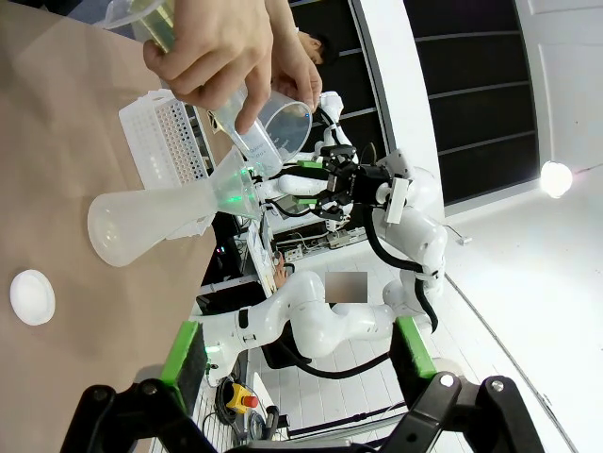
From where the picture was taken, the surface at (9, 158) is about 0.25 m away.
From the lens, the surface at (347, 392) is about 2.86 m away.
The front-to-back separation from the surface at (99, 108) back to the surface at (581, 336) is 1.88 m.
